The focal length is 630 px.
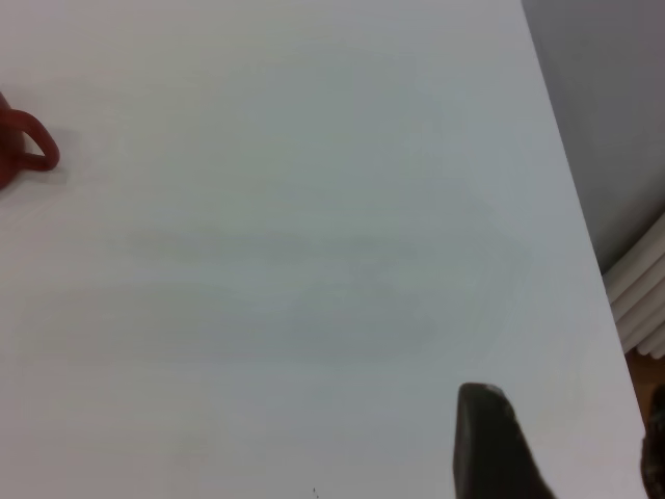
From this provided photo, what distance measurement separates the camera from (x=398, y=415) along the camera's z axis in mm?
466

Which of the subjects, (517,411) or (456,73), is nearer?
(517,411)

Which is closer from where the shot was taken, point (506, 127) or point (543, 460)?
point (543, 460)

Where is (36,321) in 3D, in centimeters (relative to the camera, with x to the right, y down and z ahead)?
(-21.8, 5.0, 47.9)

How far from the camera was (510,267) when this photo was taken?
1.768 ft

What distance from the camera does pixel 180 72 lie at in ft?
2.05

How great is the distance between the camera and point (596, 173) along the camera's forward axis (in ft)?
3.47

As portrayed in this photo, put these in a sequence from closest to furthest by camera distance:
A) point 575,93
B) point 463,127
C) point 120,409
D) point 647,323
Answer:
1. point 120,409
2. point 463,127
3. point 575,93
4. point 647,323

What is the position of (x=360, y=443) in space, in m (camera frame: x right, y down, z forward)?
(0.024, 0.135, 0.454)

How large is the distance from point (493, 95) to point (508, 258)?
0.633 ft

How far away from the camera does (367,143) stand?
597 mm

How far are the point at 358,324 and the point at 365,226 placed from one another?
9.5cm

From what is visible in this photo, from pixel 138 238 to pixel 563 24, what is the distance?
59.6cm

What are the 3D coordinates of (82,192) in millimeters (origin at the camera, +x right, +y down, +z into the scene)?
(-208, -53, 542)

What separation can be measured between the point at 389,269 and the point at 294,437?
0.16m

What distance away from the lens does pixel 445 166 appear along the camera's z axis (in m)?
0.59

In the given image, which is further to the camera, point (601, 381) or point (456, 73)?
point (456, 73)

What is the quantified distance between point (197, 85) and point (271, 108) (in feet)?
0.25

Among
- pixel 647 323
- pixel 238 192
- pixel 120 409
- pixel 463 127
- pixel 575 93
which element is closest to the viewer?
pixel 120 409

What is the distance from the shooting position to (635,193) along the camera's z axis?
111.0 centimetres

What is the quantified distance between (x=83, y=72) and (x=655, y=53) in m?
0.71

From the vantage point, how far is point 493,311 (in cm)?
51.6

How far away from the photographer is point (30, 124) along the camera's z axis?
0.48 meters
